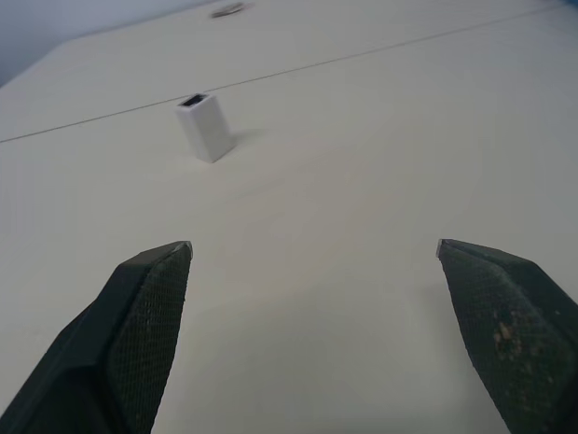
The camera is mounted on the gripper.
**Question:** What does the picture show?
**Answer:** It shows a gripper's two dark fingers over a pale table with a small white boxy object and a blurry grey item farther away.

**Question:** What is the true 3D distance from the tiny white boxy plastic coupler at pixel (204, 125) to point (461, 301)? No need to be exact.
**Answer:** about 7 inches

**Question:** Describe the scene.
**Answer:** A small white boxy object with a dark opening on top stands on a pale, mostly empty tabletop. A blurry grey object lies farther back, beyond a thin seam in the surface. Two dark gripper fingers reach in from the lower left and lower right.

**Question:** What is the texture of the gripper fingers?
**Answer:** Their dark surfaces have a fine, grid-like texture, with some worn specks on the right one.

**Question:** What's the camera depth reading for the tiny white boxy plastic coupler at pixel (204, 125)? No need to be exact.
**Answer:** about 9 inches

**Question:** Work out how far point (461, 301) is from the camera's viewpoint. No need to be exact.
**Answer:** about 4 inches

